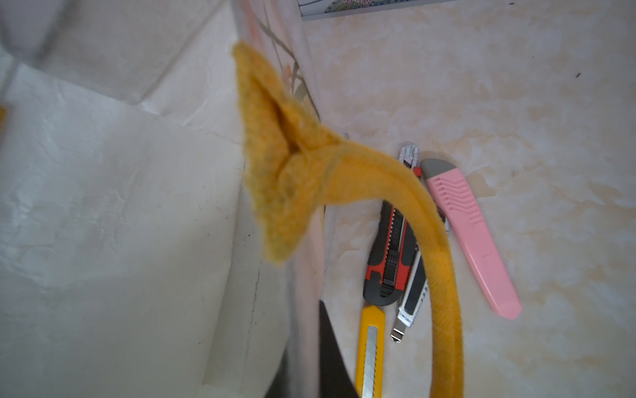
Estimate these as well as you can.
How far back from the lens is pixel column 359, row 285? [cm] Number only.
25

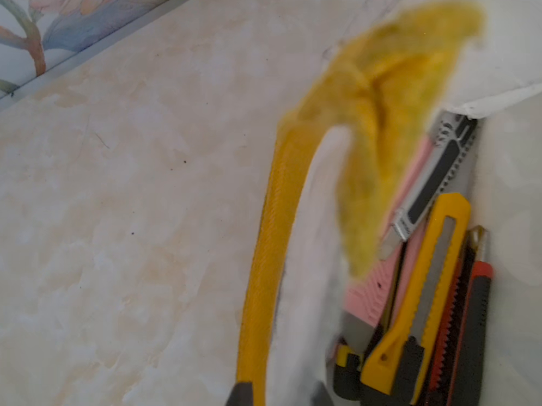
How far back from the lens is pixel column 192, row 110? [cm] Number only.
33

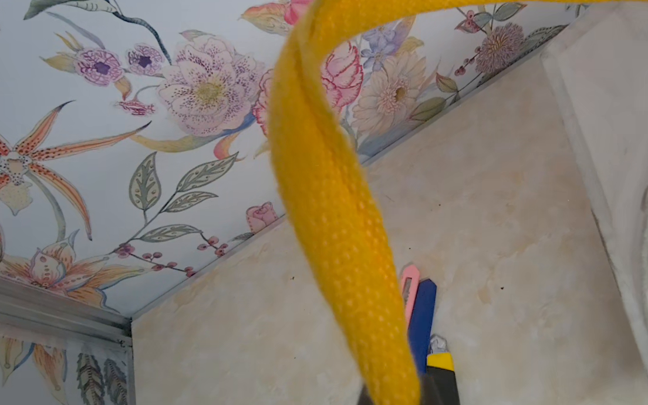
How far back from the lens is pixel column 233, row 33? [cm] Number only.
44

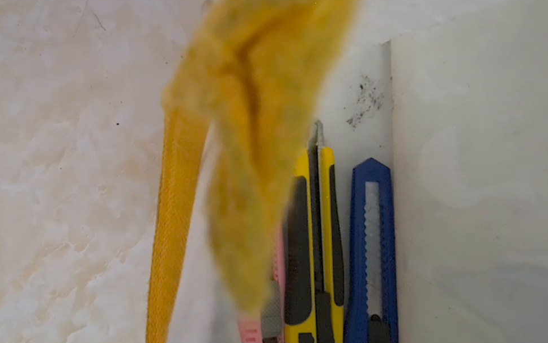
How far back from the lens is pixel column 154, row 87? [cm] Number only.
29

